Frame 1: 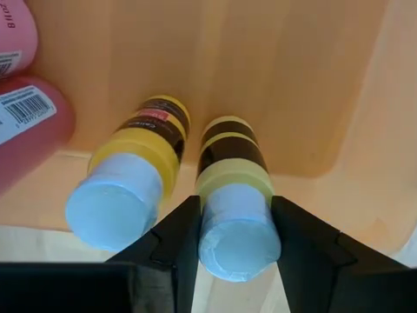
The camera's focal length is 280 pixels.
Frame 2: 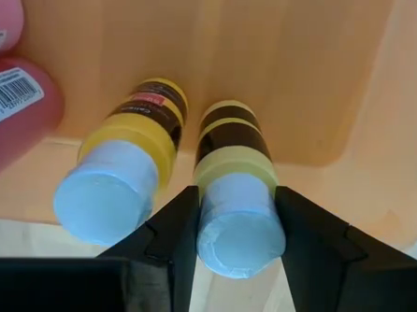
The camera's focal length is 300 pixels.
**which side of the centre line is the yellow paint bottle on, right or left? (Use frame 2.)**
Left.

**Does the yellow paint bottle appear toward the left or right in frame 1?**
Left.

